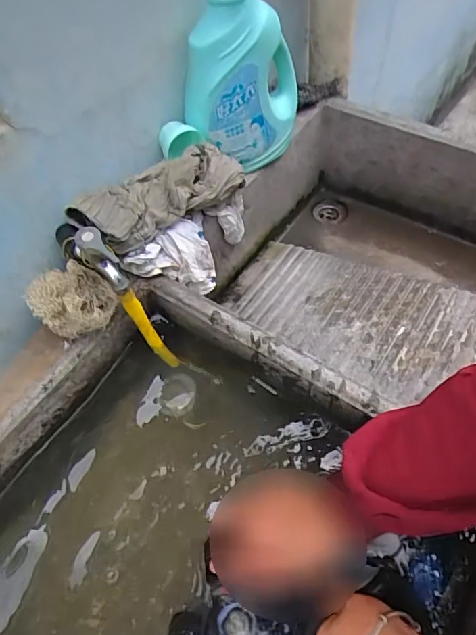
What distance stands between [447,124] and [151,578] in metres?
1.90

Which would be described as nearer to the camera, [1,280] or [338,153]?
[1,280]

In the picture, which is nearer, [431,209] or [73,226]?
[73,226]

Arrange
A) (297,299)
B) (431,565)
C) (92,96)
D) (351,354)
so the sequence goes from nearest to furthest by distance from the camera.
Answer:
1. (431,565)
2. (92,96)
3. (351,354)
4. (297,299)

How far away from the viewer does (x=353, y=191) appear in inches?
35.41

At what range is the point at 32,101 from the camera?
19.32 inches

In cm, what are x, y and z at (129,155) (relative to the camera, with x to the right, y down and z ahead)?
(-14.7, -21.9, 64.2)

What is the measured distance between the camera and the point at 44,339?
589 mm

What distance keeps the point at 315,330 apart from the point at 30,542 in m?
0.45

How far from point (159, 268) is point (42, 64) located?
0.848ft

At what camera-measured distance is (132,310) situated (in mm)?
598

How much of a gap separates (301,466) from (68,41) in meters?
0.52

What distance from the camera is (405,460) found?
37.4cm

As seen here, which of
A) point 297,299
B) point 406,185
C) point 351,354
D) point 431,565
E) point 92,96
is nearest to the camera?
point 431,565

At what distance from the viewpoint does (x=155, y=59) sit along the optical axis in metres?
0.59

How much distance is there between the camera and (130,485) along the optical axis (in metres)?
0.64

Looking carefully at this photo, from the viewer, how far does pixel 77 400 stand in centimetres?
60.1

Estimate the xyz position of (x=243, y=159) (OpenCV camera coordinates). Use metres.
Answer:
(0.009, -0.234, 0.703)

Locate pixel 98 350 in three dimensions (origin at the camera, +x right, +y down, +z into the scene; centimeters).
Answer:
(-17.6, 4.2, 59.8)

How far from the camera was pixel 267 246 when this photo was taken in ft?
2.77

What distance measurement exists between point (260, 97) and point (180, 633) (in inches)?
25.95

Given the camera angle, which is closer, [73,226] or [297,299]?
[73,226]

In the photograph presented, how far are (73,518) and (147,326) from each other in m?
0.26
